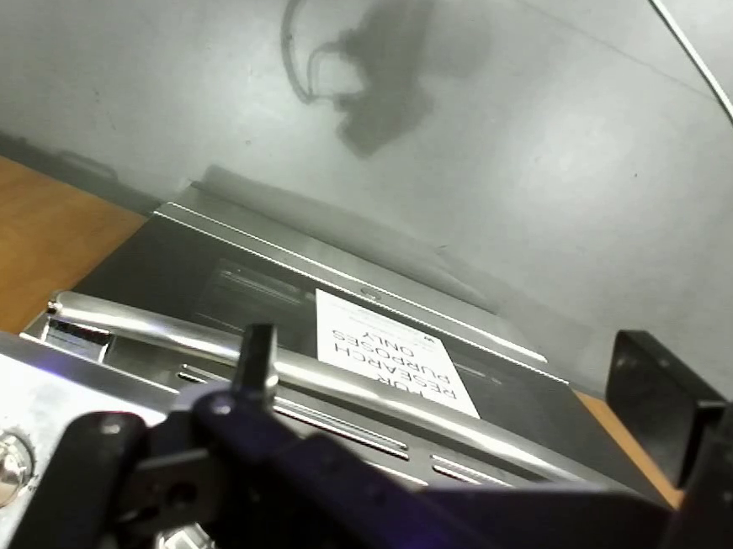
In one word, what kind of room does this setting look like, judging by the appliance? Kitchen
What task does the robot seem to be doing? It seems to be reaching for the oven handle to open or close the door.
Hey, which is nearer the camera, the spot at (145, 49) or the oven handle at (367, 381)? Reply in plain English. Measured from the camera, the closer of the spot at (145, 49) and the oven handle at (367, 381) is the oven handle at (367, 381).
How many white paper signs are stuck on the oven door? One sign
